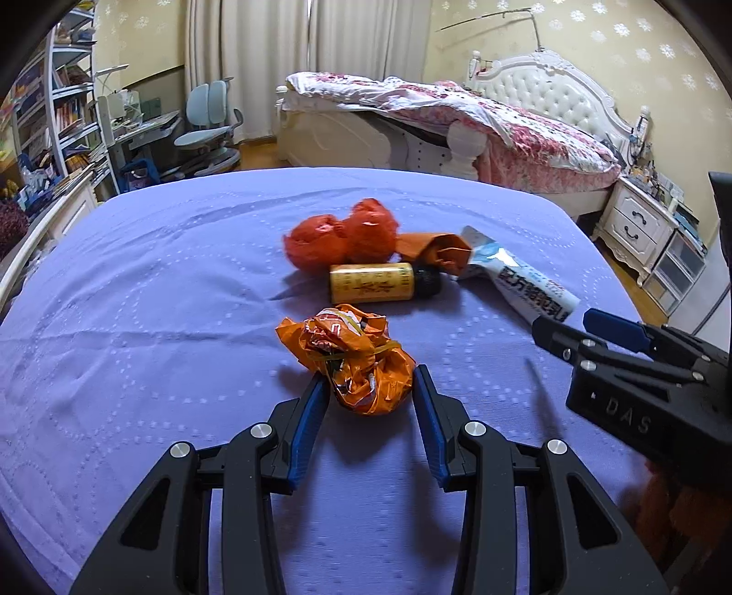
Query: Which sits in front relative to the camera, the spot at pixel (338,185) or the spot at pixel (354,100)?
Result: the spot at pixel (338,185)
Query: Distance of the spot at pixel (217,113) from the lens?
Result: 62.3 inches
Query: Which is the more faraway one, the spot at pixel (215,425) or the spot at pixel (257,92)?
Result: the spot at pixel (257,92)
